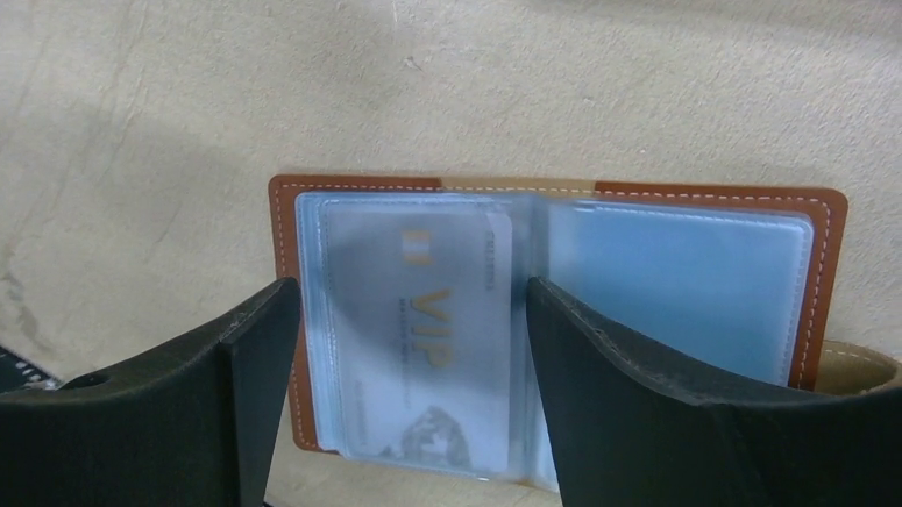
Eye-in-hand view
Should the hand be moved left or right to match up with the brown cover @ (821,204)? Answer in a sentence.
To center on the brown cover @ (821,204), the arm must translate right.
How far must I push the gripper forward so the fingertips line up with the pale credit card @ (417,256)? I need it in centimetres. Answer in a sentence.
The remaining forward travel before the fingers are even with the pale credit card @ (417,256) is 0.9 cm.
